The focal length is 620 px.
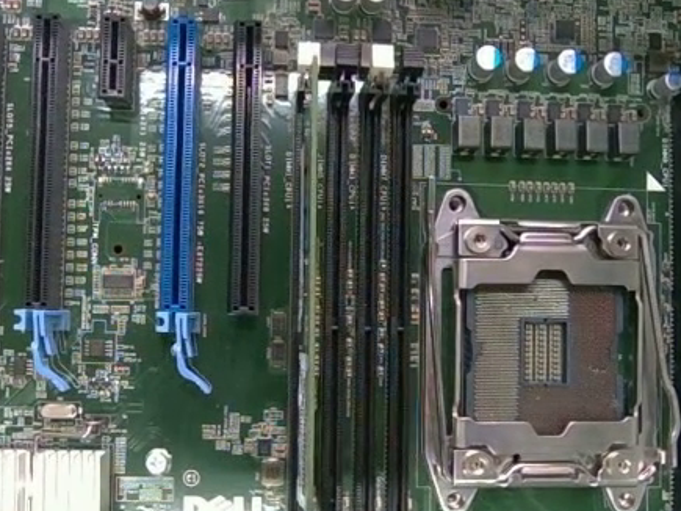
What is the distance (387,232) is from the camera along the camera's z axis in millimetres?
201

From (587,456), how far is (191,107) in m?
0.166

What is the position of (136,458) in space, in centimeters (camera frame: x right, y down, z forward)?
(-6.4, 6.3, 18.4)

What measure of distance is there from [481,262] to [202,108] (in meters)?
0.101

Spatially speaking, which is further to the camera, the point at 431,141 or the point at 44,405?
the point at 431,141

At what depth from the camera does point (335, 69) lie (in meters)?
0.191

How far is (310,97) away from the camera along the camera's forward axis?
0.643 feet

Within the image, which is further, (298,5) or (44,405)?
(298,5)

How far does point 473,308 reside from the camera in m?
0.199

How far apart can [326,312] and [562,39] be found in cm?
12.1

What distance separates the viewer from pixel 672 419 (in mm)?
201

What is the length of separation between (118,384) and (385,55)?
12.9 centimetres

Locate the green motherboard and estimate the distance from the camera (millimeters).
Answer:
(191, 442), 187 millimeters

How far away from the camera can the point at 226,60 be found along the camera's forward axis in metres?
0.203

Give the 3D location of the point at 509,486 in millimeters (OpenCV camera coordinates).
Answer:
(54, 73, 194)

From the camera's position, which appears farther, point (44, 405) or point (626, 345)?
point (626, 345)

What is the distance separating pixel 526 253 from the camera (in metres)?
0.199

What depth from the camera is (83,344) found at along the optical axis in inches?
7.35
